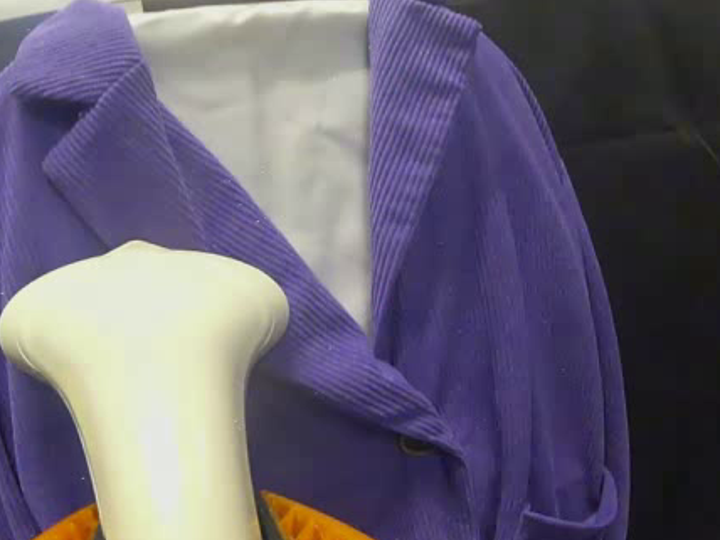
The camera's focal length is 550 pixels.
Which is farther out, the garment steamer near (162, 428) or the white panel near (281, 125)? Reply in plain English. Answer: Looks like the white panel.
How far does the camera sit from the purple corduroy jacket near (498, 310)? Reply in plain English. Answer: It's 0.271 m away.
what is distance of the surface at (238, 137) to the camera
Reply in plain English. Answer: Around 0.242 m.
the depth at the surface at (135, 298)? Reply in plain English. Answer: 0.142 m, roughly.
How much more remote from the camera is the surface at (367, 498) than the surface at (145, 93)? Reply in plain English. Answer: 0.039 m, approximately.
